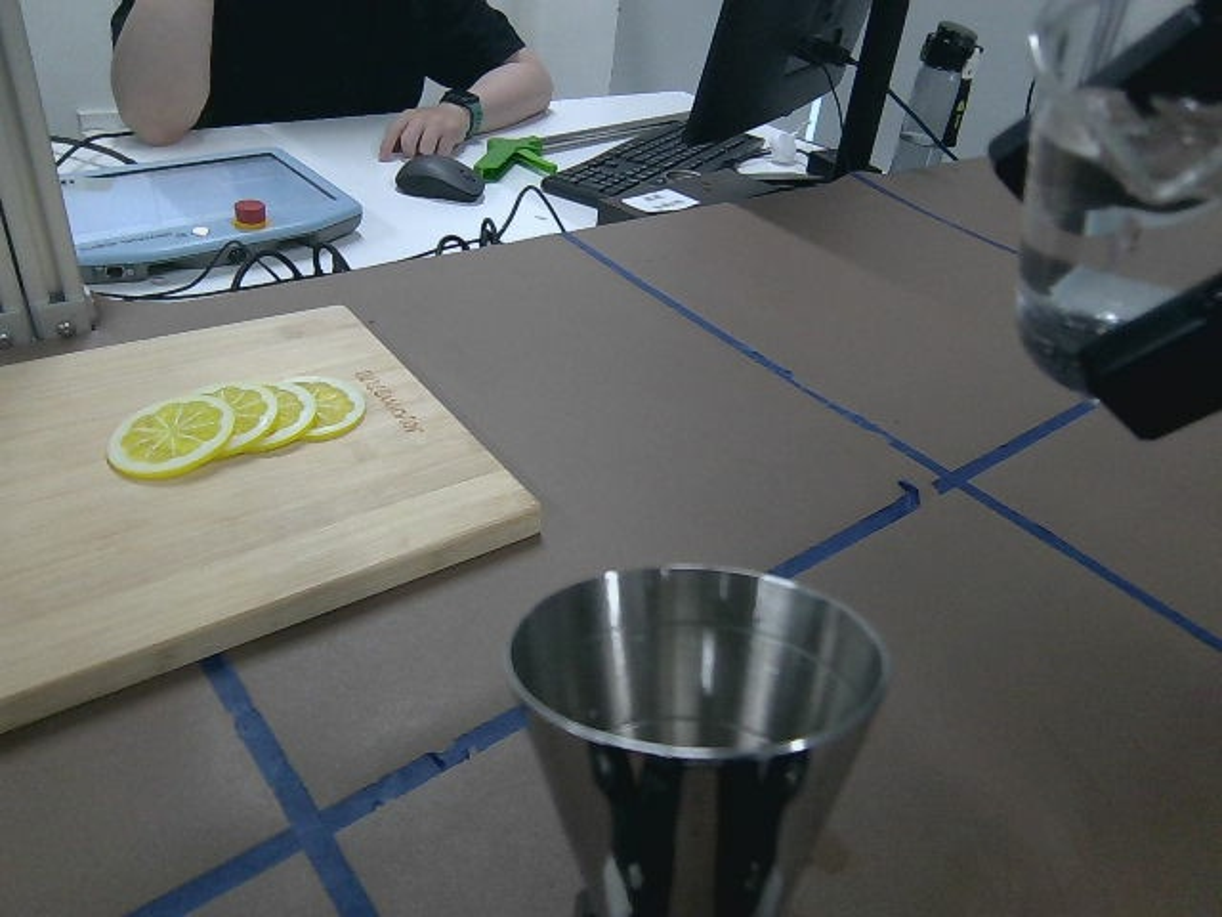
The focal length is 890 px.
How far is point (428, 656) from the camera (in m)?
0.371
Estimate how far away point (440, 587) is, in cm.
40.5
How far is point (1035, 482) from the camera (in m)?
0.536
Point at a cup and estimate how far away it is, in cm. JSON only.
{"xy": [701, 702], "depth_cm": 14.6}
